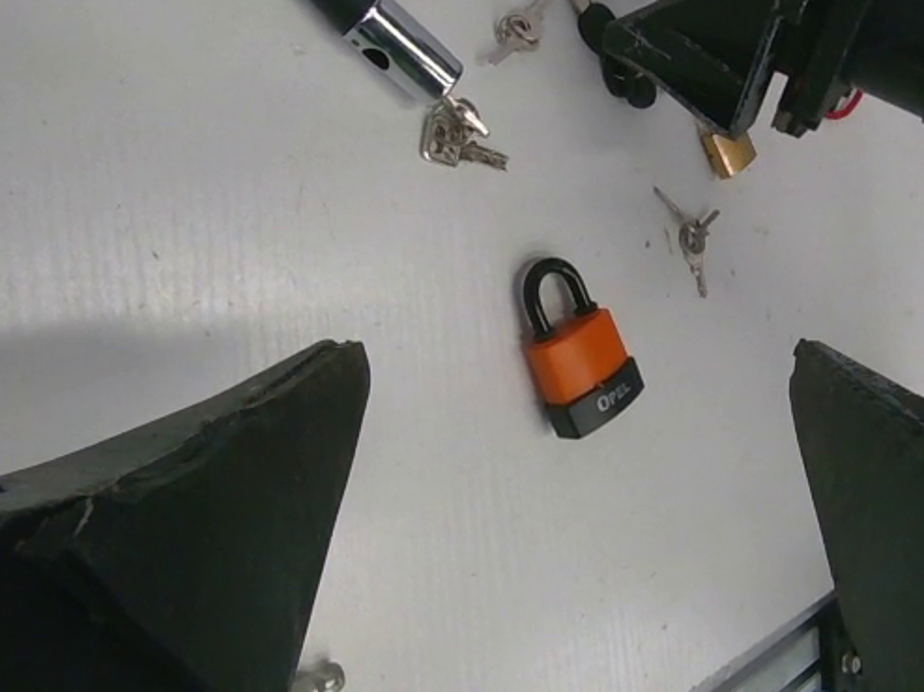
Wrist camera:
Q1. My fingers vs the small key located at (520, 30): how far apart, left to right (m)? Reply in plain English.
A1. With respect to the gripper tips, the lateral displacement of the small key located at (520, 30) is 0.025 m to the left.

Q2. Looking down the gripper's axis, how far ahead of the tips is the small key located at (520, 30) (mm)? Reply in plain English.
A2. Along the tool axis, the small key located at (520, 30) sits beyond the tool tip by 193 mm.

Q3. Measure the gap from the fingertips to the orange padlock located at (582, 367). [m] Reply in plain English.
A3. The Euclidean distance from the gripper fingertips to the orange padlock located at (582, 367) is 0.156 m.

